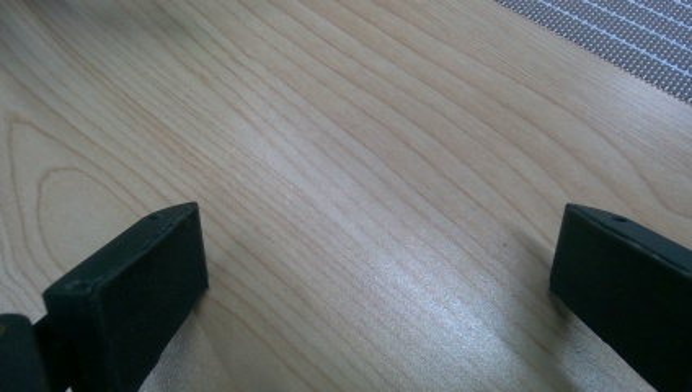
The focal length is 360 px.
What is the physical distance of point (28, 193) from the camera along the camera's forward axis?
0.107 meters

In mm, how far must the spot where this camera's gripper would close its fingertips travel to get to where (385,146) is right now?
23

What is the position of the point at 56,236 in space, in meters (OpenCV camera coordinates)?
(-0.083, 0.012, 0.101)

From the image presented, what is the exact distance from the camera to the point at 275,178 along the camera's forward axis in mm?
109

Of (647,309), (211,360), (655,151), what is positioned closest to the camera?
(647,309)

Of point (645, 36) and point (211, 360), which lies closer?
point (211, 360)

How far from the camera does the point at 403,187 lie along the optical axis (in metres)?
0.108

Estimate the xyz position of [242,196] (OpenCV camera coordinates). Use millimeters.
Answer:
(-31, 1, 107)

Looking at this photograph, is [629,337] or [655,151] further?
[655,151]

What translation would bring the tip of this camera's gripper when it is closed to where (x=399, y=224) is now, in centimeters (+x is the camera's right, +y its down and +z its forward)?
(0.7, 0.2, -1.0)

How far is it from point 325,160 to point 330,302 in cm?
4.4

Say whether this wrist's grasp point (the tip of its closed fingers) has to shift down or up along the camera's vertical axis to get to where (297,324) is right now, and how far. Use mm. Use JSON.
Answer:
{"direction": "down", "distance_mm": 26}

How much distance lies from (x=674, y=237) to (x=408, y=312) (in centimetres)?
8.1

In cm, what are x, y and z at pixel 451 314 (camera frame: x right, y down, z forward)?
(2.7, 3.1, 9.1)

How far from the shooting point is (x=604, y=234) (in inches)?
2.71

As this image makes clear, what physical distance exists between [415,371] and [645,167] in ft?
0.318

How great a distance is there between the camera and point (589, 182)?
109 mm

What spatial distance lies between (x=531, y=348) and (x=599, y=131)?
7.7 centimetres

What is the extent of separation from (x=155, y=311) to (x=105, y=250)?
0.014 metres

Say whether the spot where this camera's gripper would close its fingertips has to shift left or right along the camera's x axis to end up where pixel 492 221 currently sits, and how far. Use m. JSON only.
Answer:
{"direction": "right", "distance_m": 0.034}

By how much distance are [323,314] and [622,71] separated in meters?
0.137

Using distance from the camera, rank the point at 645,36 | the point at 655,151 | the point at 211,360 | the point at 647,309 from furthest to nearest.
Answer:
the point at 645,36 → the point at 655,151 → the point at 211,360 → the point at 647,309

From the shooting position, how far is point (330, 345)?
0.289ft

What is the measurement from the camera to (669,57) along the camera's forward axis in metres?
0.132

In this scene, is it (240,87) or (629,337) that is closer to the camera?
(629,337)

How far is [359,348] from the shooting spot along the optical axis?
0.088m

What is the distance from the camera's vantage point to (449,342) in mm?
89
